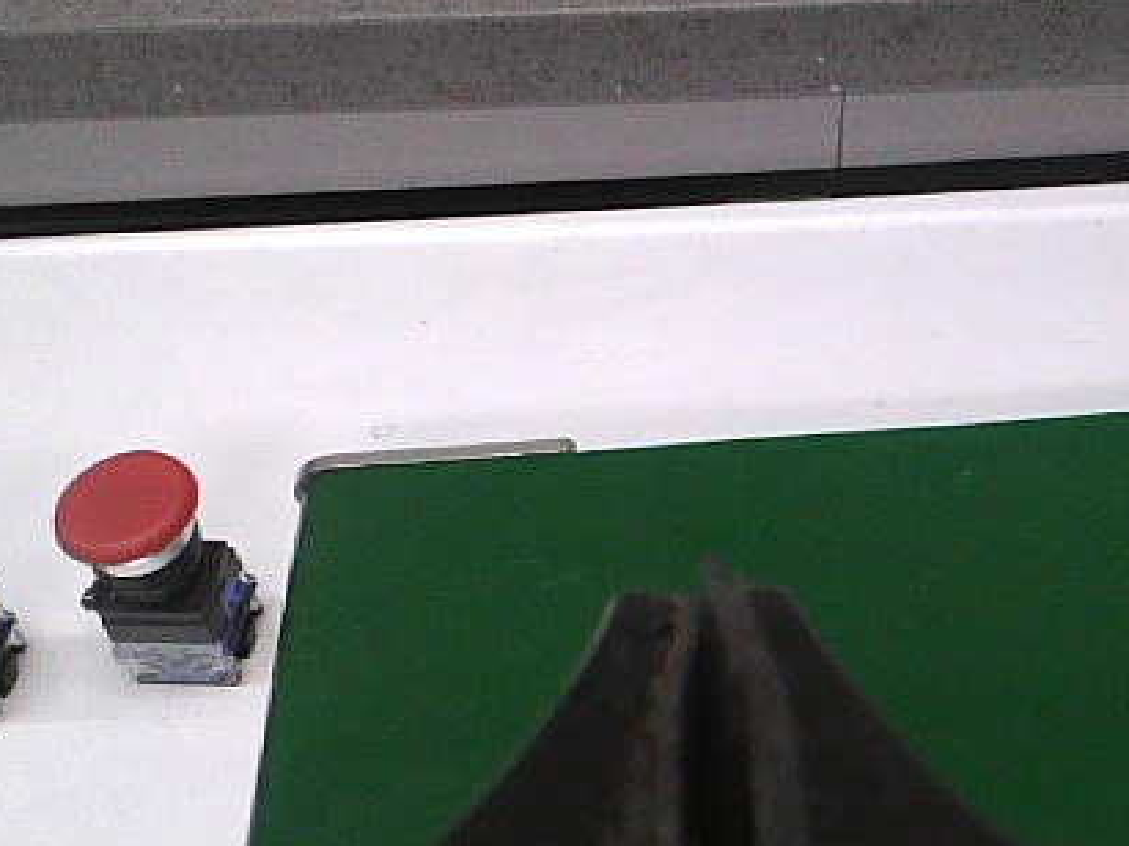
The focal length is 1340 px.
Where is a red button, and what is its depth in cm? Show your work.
Location: (130, 501)
Endpoints: (56, 508), (196, 508)
Size in the image = 196 − 56 = 140 px
Physical size ≈ 3.8 cm
Depth = focal length × physical size / size in the image = 1340 × 3.8 / 140 = 36.4 cm
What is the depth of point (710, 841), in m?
0.101
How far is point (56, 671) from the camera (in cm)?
42.1
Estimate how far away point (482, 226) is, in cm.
56.2
